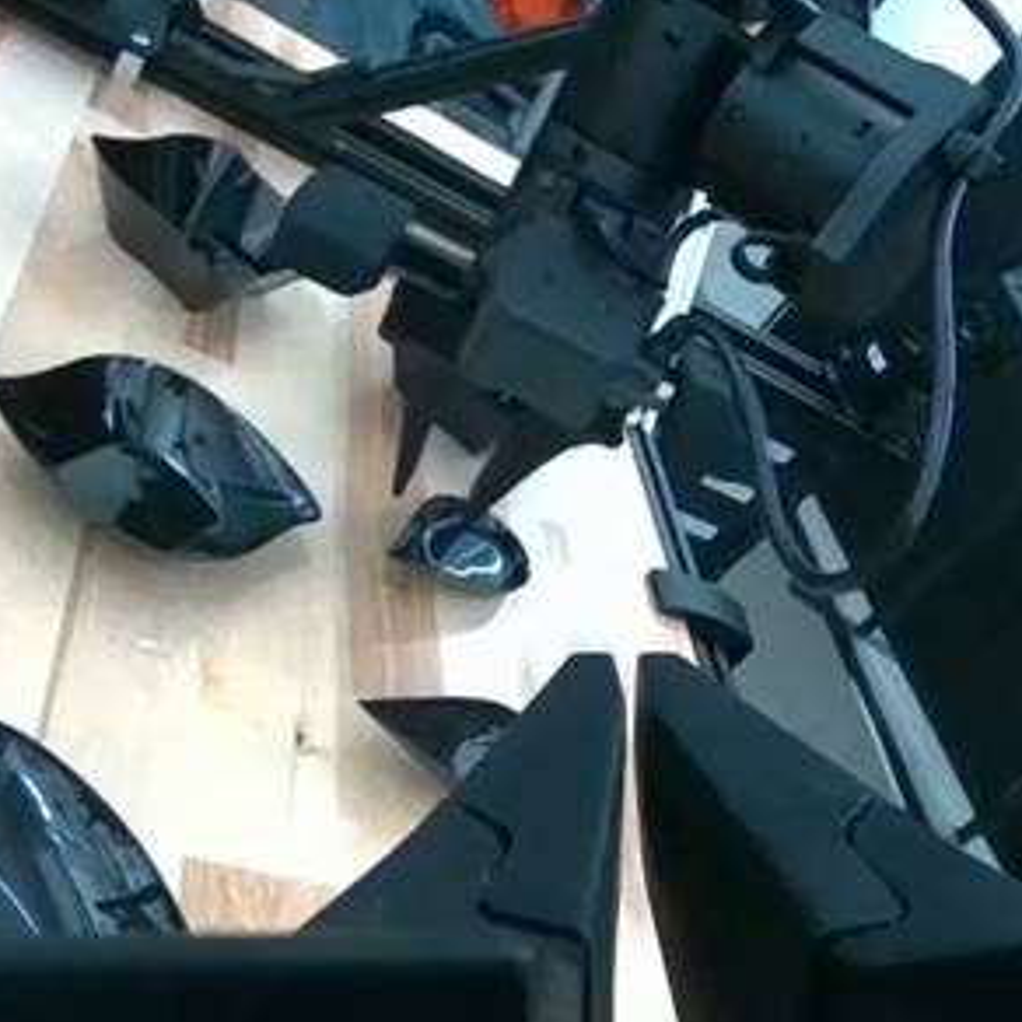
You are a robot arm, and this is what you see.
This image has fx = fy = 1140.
From the look of it, the glossy black teardrop plate at (159,456) is 367 mm from the camera.
The physical length of the glossy black teardrop plate at (159,456) comes to roughly 86 mm.
